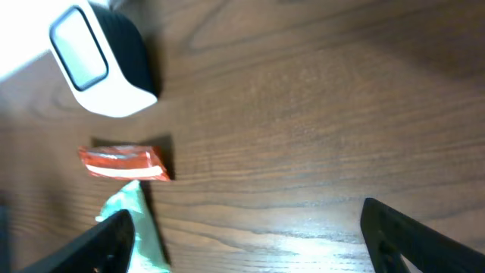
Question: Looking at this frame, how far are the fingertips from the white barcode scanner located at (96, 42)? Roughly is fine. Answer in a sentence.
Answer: The straight-line distance between the gripper tips and the white barcode scanner located at (96, 42) is 26 centimetres.

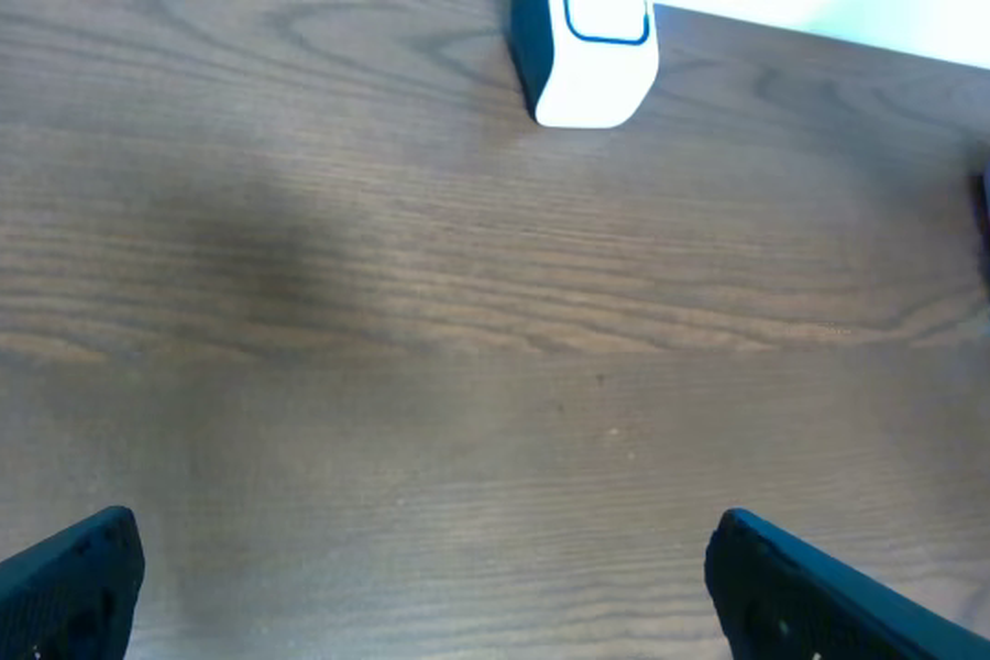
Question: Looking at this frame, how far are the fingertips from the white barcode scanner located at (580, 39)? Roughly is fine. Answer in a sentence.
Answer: The straight-line distance between the gripper tips and the white barcode scanner located at (580, 39) is 40 centimetres.

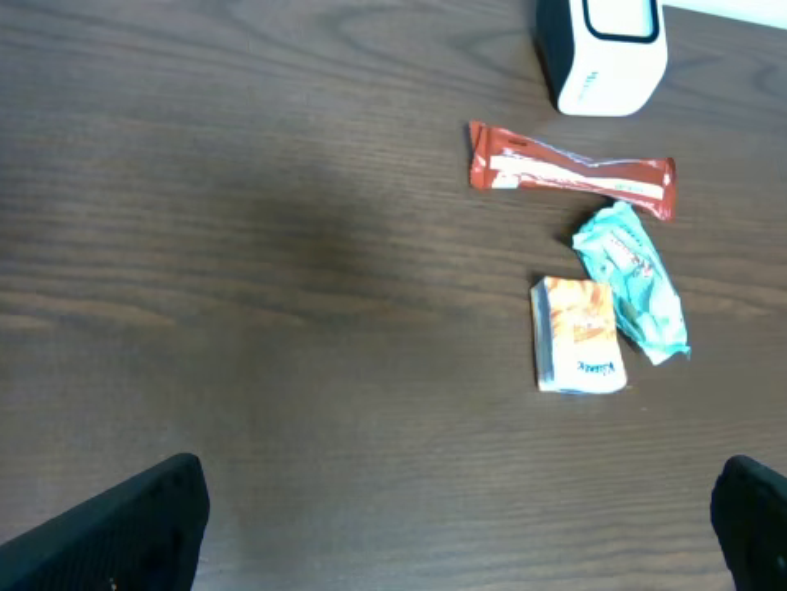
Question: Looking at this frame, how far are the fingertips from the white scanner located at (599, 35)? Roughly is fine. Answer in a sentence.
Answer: The straight-line distance between the gripper tips and the white scanner located at (599, 35) is 40 centimetres.

